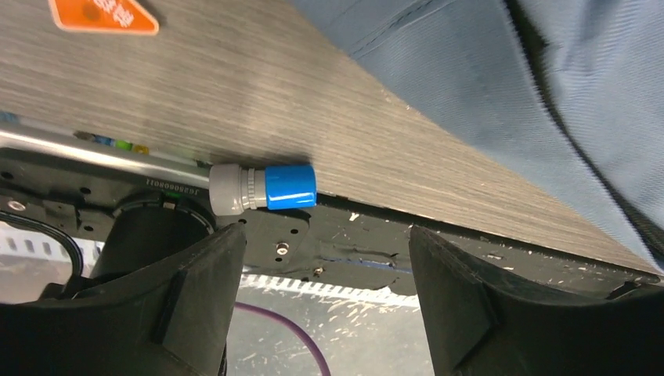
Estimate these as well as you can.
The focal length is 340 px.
> Can you estimate how far the surface at (150, 316) is from the surface at (82, 193)?
Around 193mm
> Give me the depth of the blue-capped tube @ (262, 188).
Around 209mm
> Report the depth value at the surface at (571, 323).
Around 50mm
